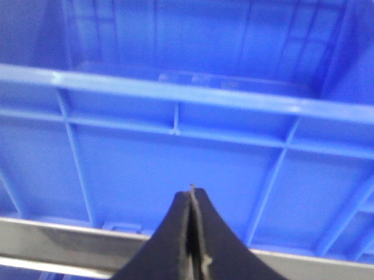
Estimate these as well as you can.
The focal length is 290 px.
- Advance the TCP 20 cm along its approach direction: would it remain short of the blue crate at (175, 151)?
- No.
